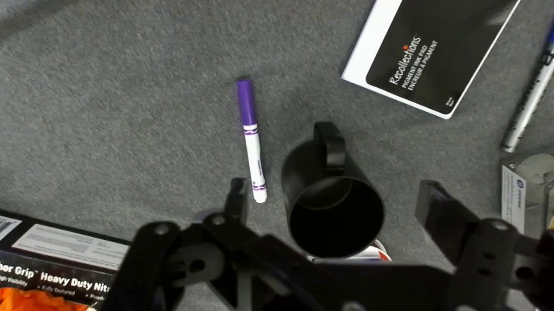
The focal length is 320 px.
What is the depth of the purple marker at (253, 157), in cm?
36.6
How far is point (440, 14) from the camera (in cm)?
29.4
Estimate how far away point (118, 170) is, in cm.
36.0
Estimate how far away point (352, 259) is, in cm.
38.2
